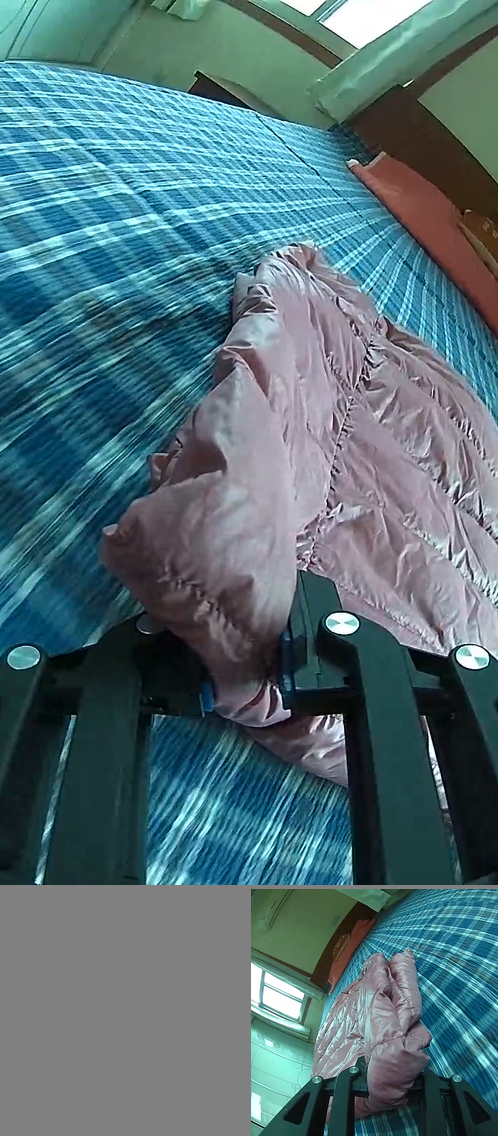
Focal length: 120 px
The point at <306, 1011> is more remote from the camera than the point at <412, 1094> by two hundred eleven centimetres.
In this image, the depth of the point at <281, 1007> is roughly two hundred eleven centimetres.
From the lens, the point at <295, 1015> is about two hundred twenty-nine centimetres away.
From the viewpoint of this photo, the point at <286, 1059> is one hundred eighty-four centimetres away.
